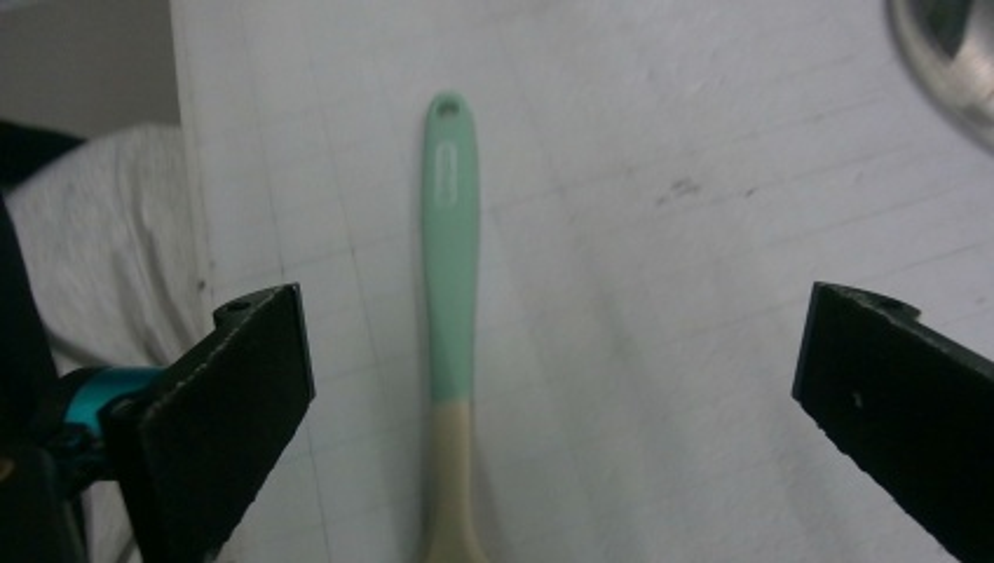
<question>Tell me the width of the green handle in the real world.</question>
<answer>Approx. 1.7cm.</answer>
